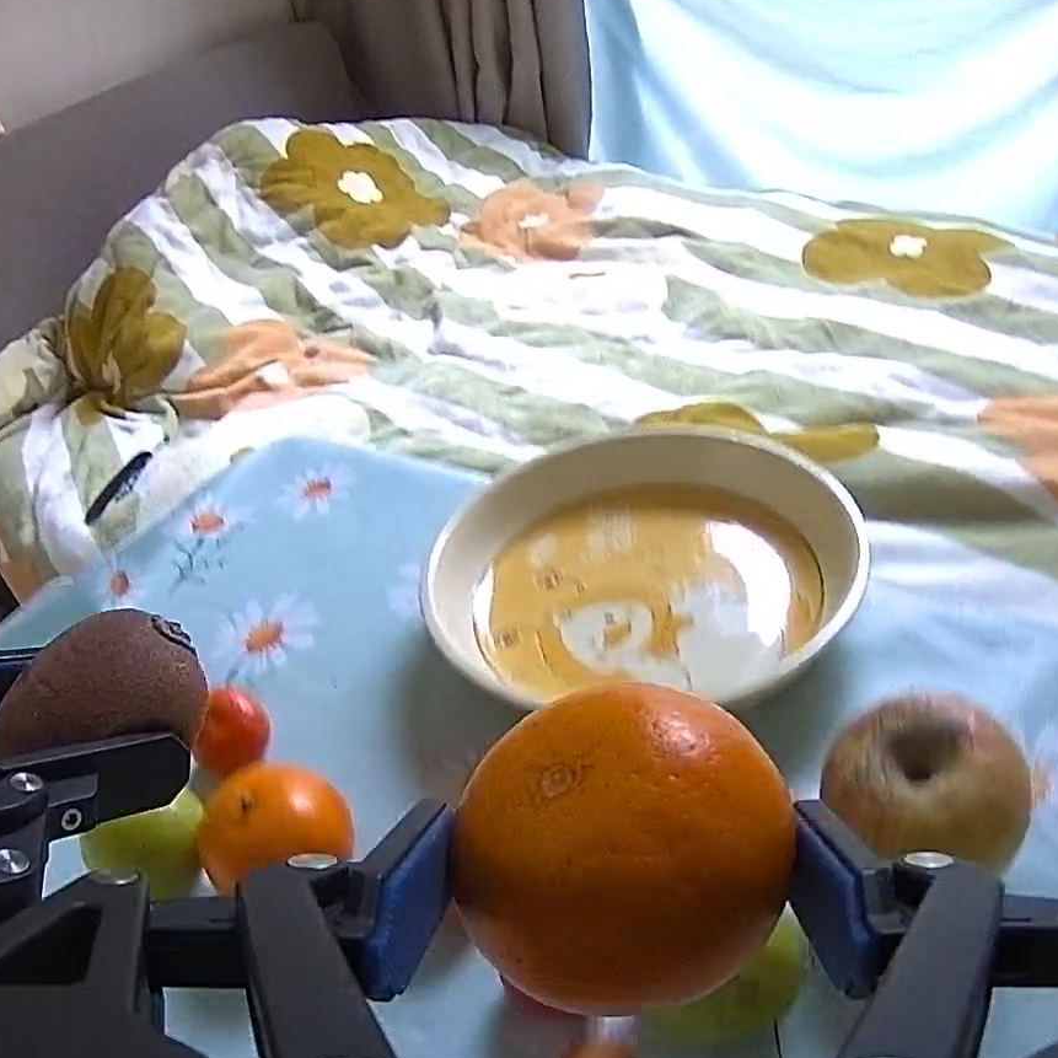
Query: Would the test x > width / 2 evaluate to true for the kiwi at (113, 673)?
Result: no
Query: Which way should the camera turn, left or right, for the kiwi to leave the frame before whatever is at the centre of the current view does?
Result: right
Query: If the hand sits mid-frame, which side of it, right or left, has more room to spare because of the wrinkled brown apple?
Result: left
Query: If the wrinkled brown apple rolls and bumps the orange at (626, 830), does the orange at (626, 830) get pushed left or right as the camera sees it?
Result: left
